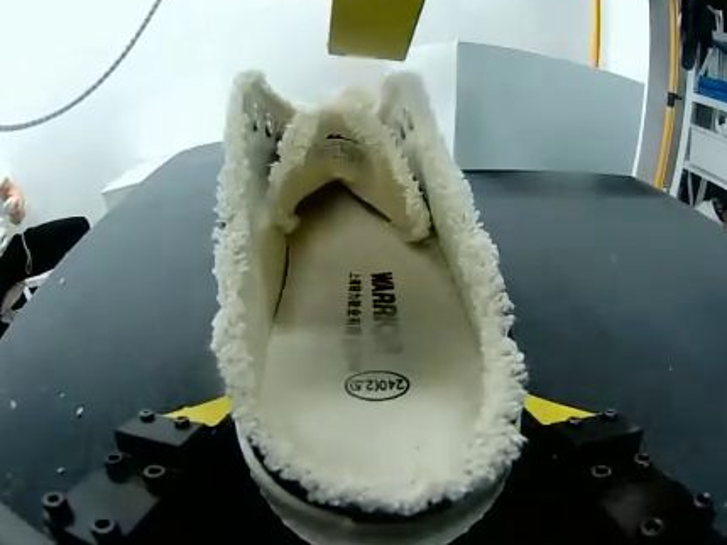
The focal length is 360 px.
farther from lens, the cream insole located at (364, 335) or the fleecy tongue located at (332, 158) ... fleecy tongue
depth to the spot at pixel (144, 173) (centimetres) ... 110
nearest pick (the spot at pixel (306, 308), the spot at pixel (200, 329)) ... spot at pixel (306, 308)
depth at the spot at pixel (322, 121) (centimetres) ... 12
